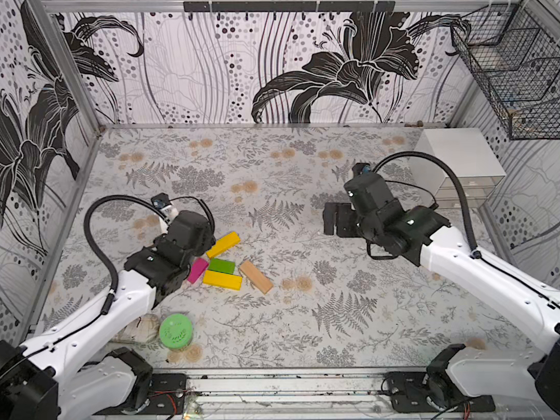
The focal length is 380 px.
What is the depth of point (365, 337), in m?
0.823
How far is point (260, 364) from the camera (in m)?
0.793
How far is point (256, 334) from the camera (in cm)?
83.2
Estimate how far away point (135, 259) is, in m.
0.599
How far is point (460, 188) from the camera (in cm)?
59.7
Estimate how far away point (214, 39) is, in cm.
104.0
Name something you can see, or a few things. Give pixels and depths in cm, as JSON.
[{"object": "black wire basket", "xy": [532, 71], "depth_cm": 90.8}, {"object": "green round lid", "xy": [175, 331], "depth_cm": 79.1}]
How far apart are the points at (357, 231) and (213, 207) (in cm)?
45.2
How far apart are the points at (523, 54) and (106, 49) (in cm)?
107.8
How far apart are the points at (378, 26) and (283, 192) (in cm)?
52.2
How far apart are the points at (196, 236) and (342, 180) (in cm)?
56.7
